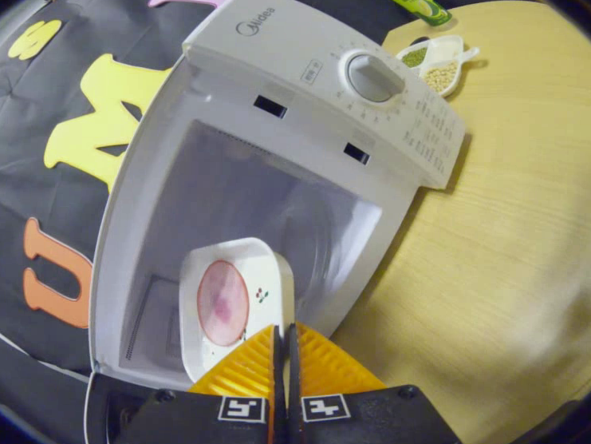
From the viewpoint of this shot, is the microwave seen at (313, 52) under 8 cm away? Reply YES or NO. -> NO.
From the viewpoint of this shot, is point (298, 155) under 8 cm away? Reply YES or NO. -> NO.
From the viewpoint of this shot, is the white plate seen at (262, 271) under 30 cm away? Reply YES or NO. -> YES.
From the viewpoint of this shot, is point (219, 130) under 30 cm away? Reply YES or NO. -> YES.
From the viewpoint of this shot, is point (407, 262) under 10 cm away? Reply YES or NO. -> NO.
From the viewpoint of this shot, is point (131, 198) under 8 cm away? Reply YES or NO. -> NO.
